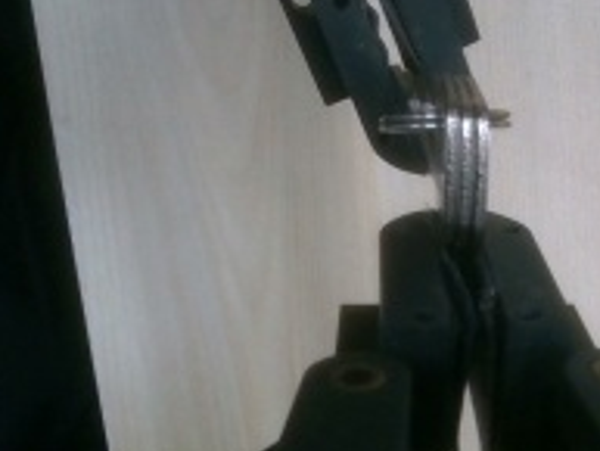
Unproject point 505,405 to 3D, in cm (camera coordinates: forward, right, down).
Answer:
(7.5, 2.4, 2.1)

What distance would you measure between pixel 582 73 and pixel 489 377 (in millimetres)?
163

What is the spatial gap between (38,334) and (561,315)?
0.300 meters

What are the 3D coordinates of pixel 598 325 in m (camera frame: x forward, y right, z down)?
(0.226, 0.105, 0.035)

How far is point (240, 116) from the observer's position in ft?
0.746

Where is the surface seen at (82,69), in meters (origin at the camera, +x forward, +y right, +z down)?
(0.231, -0.070, -0.051)

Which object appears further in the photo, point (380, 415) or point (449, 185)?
point (449, 185)

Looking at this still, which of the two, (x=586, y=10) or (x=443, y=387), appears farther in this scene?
(x=586, y=10)

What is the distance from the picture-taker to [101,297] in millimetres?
248

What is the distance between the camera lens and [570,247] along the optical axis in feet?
0.729

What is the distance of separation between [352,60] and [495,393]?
0.156ft

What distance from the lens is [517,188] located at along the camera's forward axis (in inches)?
8.67

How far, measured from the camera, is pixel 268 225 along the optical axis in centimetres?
23.4

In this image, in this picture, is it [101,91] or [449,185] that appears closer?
[449,185]

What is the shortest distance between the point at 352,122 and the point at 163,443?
13.8 centimetres

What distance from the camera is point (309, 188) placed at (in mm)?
230

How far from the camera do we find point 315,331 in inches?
9.49

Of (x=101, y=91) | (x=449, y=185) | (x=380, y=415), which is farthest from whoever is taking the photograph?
(x=101, y=91)

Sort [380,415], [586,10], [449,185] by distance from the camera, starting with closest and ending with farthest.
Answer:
[380,415] → [449,185] → [586,10]

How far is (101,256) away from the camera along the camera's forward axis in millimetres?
244

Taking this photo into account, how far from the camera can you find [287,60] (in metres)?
0.221

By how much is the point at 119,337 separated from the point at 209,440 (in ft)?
0.165

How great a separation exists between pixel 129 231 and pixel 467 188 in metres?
0.171
